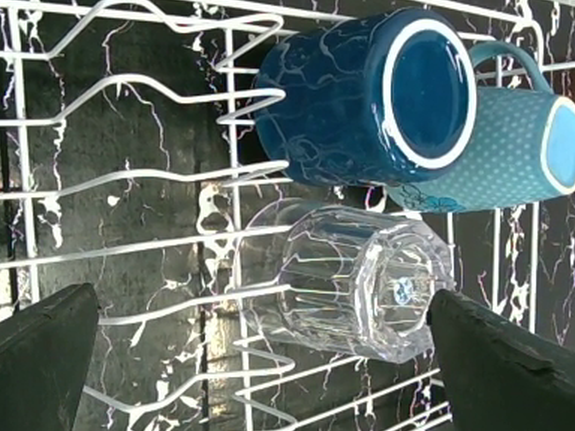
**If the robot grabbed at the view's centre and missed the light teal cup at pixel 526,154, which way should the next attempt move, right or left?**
right

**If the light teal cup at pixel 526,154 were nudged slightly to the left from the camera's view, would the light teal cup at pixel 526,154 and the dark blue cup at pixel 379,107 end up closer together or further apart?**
closer together

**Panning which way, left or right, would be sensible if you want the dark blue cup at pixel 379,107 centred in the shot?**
right

